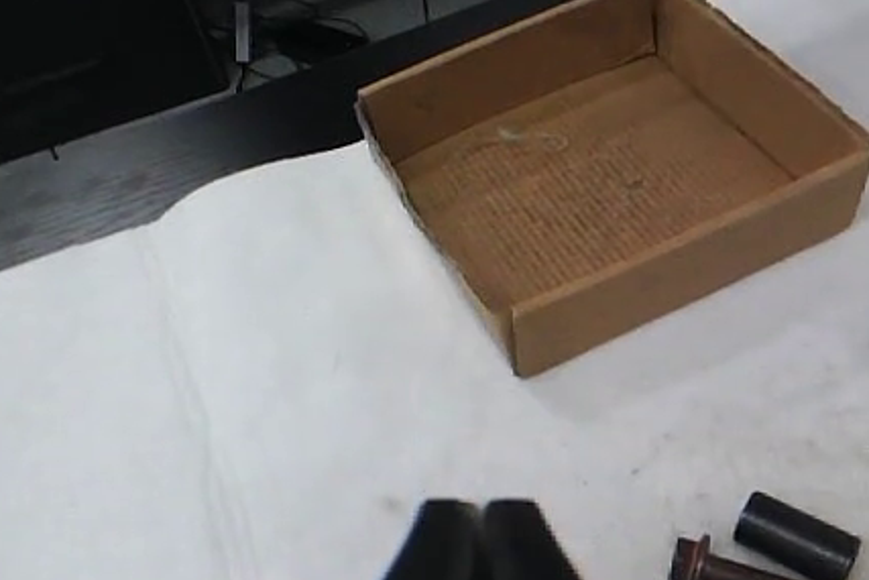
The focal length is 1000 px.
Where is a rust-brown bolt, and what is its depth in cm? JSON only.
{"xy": [694, 568], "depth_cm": 30.4}
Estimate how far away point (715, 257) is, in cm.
37.5
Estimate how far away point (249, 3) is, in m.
1.773
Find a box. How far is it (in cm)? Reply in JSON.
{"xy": [609, 157], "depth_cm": 44.9}
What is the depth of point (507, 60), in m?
0.465
